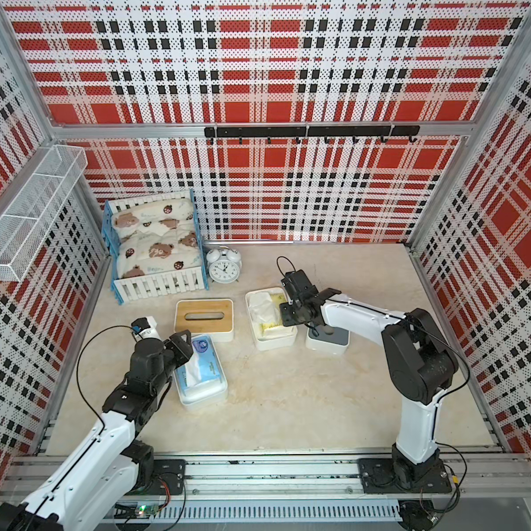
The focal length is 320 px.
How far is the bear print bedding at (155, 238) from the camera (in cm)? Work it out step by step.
Edge pixels: (149, 203), (161, 272)
True size ≈ 24.0 cm
Size in the image = √((161 - 149)² + (272 - 203)²) = 70 px
Distance from the camera = focal length × true size / size in the image = 320 × 24.0 / 70 = 109.7 cm
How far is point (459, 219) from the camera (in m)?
1.03
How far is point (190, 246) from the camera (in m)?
1.10
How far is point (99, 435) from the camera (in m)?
0.53
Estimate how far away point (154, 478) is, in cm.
74.3
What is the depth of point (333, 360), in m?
0.93
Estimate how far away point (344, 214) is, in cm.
119.2
